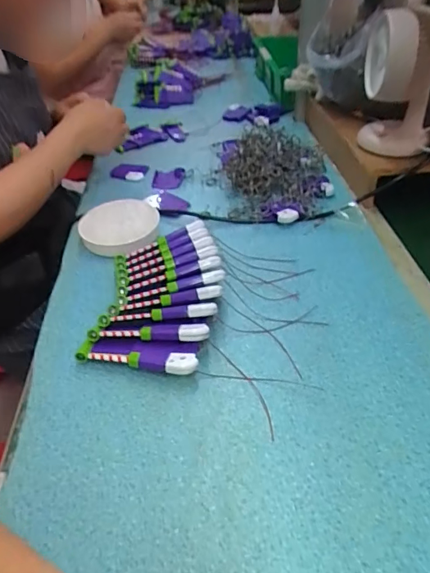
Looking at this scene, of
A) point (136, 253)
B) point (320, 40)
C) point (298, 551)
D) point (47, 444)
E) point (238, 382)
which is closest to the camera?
point (298, 551)

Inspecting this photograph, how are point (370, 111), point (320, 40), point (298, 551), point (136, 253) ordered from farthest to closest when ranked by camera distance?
point (320, 40) → point (370, 111) → point (136, 253) → point (298, 551)

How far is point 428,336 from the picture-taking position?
1.561 feet

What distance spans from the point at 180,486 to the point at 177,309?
0.568 feet

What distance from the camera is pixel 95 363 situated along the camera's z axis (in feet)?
1.472

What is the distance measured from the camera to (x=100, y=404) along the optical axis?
1.383 ft

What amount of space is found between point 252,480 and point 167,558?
82 mm

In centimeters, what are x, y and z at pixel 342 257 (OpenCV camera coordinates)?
(16.4, -3.7, 58.1)

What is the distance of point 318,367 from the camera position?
44.5 cm

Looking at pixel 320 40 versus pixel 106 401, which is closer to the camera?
pixel 106 401

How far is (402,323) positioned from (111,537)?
34.6 centimetres

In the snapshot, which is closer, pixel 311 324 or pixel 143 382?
pixel 143 382

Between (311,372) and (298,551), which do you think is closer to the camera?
(298,551)

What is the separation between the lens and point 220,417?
403 mm

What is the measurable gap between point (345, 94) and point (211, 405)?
68.1 centimetres

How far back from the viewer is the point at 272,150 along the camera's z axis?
771 mm

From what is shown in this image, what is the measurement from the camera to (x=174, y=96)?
120.9 centimetres

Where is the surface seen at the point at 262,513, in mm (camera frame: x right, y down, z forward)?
(35, 167, 339)

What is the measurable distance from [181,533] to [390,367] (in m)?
0.245

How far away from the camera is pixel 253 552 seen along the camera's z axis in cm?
31.9

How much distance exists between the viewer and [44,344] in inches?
18.76

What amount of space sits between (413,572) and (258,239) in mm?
425

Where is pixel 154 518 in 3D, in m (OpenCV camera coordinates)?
(-0.044, 0.171, 0.340)
